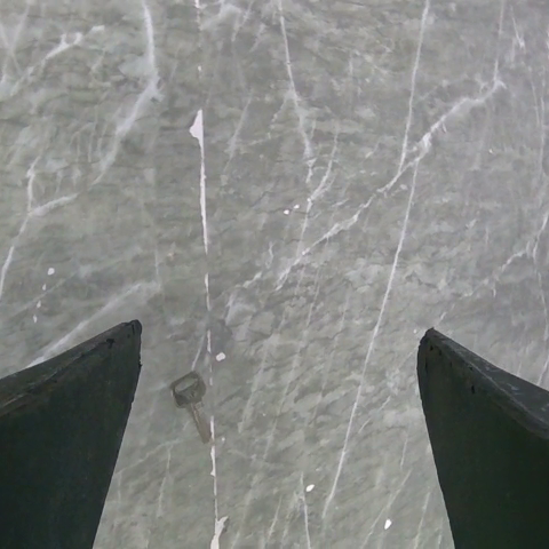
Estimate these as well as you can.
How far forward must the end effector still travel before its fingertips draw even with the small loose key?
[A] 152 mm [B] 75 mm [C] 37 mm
B
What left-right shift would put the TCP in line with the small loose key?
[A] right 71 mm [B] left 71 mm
B
